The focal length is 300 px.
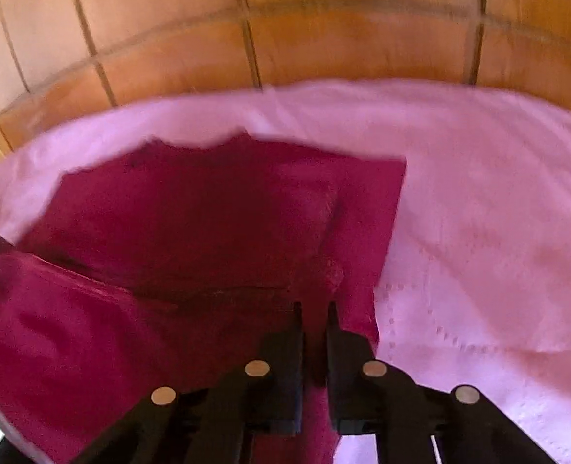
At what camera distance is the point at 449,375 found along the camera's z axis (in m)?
0.148

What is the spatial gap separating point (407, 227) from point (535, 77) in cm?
42.8

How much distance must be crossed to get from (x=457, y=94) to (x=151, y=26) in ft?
1.886

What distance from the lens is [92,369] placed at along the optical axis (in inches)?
6.47

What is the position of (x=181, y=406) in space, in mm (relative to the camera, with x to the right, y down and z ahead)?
(-28, 45, 67)

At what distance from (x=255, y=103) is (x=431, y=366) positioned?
0.383m

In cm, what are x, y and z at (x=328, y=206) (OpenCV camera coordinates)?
(3.0, -1.8, 20.7)

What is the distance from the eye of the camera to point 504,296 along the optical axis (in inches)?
6.78

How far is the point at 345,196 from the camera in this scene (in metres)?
0.213

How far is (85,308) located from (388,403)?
0.725ft

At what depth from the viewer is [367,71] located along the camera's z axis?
440 millimetres

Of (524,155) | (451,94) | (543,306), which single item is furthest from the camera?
(451,94)

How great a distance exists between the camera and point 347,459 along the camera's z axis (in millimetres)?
132

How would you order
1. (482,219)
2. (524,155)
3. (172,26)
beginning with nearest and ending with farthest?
(482,219) → (524,155) → (172,26)

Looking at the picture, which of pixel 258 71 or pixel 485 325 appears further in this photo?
pixel 258 71

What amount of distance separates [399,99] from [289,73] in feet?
0.715

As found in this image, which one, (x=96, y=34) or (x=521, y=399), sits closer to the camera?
(x=521, y=399)

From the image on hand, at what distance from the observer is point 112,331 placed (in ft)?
0.584

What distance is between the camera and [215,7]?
0.417 metres

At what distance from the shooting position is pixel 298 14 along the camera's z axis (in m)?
0.402

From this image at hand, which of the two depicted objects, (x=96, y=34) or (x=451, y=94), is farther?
(x=96, y=34)

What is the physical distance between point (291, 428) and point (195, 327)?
0.121 m

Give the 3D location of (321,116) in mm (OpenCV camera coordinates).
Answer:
(42, -142, 349)
